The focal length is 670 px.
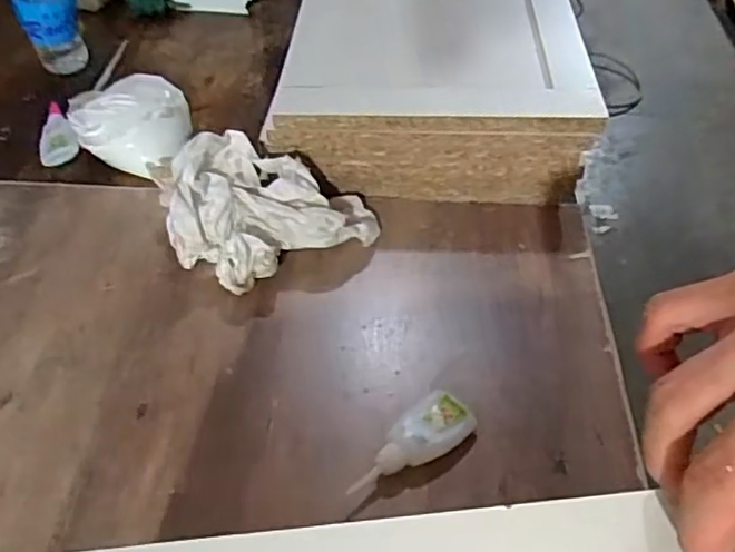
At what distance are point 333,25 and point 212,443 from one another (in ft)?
1.934

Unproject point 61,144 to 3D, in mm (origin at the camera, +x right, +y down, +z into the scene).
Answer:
(-299, -129, 659)

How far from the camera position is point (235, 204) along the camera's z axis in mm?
545

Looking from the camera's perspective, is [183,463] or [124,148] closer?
[183,463]

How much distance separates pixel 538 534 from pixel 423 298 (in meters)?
0.296

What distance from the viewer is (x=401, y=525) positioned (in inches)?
10.29

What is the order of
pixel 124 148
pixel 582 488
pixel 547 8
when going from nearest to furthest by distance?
1. pixel 582 488
2. pixel 124 148
3. pixel 547 8

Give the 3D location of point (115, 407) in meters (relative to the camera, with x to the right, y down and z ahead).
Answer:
(-0.176, 0.092, 0.471)

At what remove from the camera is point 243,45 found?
0.884 metres

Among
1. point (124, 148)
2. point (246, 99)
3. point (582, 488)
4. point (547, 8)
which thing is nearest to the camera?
point (582, 488)

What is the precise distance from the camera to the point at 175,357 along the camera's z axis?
0.502 meters

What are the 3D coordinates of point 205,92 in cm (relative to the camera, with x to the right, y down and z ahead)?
(-19.1, -21.5, 79.3)

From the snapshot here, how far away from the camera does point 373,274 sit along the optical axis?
1.834 feet

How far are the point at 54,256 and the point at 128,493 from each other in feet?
0.802

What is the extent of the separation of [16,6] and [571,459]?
0.695 meters

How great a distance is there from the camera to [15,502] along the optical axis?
43.0 centimetres

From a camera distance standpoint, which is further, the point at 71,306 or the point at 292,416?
the point at 71,306

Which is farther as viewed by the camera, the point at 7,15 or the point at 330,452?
the point at 7,15

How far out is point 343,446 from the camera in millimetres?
463

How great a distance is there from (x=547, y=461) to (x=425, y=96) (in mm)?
676

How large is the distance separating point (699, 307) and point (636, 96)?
2.660 m

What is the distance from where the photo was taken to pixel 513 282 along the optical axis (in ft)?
1.839

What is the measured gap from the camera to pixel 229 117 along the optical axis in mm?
807
